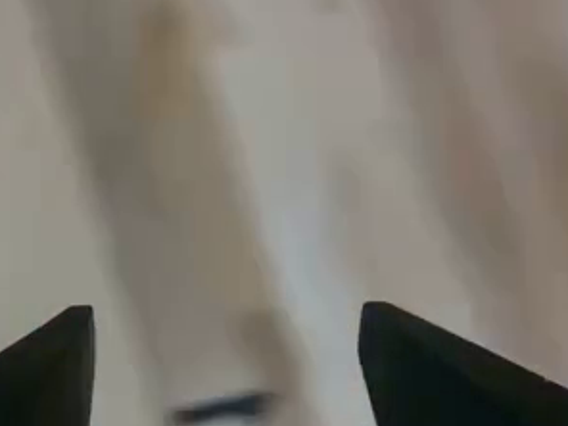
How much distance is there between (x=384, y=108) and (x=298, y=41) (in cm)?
6.0

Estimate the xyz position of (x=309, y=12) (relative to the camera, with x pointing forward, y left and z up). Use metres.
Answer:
(0.352, -0.013, 0.110)

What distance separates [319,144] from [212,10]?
0.100m

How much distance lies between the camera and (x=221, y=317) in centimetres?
35.9

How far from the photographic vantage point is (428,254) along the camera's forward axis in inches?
13.62

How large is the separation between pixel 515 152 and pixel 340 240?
0.097 metres

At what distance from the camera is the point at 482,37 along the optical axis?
0.342 meters

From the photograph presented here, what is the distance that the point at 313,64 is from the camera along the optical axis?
352 mm

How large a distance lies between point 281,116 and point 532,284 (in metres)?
0.156

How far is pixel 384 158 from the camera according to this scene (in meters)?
0.348

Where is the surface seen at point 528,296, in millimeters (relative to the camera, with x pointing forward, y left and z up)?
(341, -121, -43)

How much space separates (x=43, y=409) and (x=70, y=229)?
6.00 inches

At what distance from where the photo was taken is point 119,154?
365 mm

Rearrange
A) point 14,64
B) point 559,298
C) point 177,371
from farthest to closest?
1. point 177,371
2. point 559,298
3. point 14,64

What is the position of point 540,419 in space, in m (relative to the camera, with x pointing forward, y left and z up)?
(0.070, -0.026, -0.022)

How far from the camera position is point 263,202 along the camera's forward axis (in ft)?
1.166

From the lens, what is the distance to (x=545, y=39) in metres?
0.339

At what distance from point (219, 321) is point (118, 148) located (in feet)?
0.392

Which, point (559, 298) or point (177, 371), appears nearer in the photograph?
point (559, 298)

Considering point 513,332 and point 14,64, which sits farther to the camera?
point 513,332

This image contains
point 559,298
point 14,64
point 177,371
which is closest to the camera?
point 14,64

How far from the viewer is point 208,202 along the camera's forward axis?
359mm

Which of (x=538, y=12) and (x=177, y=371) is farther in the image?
(x=177, y=371)
